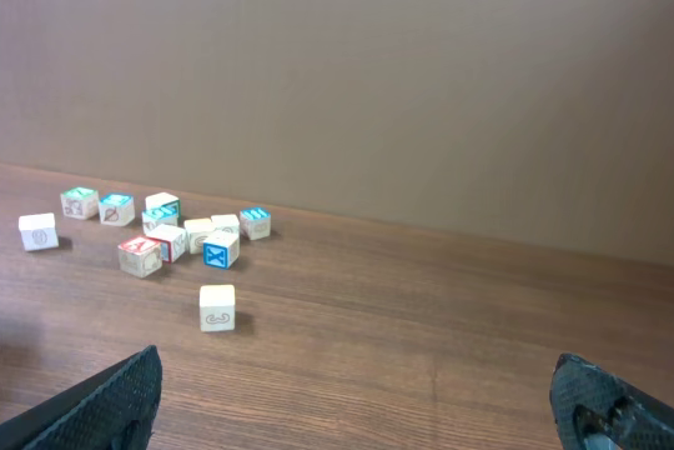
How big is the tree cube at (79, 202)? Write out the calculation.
Actual size ≈ 4.2 cm
Endpoints: (79, 186), (79, 218)
Size in the image = 218 − 186 = 32 px
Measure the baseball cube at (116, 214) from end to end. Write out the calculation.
Actual size ≈ 4.0 cm
Endpoints: (116, 194), (116, 225)
Size in the image = 225 − 194 = 31 px
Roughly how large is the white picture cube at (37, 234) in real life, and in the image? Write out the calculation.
Actual size ≈ 3.7 cm
Endpoints: (35, 215), (40, 248)
Size in the image = √((40 − 35)² + (248 − 215)²) = 33 px
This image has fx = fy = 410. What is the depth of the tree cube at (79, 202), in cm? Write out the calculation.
Depth = focal length × actual size / size in the image = 410 × 4.2 / 32 = 53.8 cm
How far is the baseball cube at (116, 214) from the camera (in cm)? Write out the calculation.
Depth = focal length × actual size / size in the image = 410 × 4.0 / 31 = 52.9 cm
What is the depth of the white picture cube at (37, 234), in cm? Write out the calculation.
Depth = focal length × actual size / size in the image = 410 × 3.7 / 33 = 46.0 cm
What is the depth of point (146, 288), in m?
0.410
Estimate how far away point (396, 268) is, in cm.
51.8
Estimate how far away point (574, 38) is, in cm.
52.0
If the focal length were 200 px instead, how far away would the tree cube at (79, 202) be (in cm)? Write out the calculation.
Depth = focal length × actual size / size in the image = 200 × 4.2 / 32 = 26.2 cm
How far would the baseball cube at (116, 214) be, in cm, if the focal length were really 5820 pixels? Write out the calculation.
Depth = focal length × actual size / size in the image = 5820 × 4.0 / 31 = 751.0 cm
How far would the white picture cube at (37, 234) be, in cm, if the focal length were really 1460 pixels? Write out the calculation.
Depth = focal length × actual size / size in the image = 1460 × 3.7 / 33 = 163.7 cm
